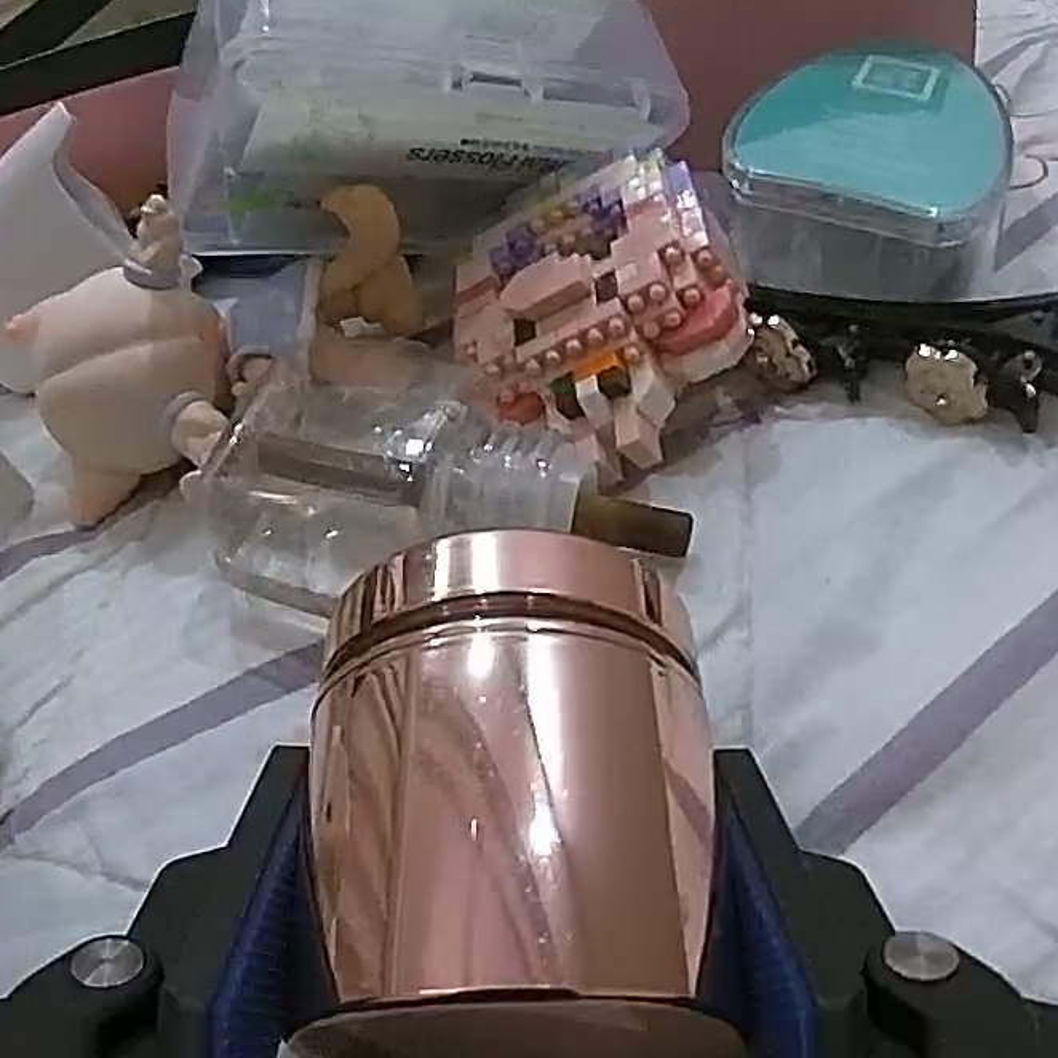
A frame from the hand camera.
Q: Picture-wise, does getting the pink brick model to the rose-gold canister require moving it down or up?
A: down
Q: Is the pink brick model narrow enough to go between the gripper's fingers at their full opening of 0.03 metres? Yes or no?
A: No.
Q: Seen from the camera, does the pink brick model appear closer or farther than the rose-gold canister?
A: farther
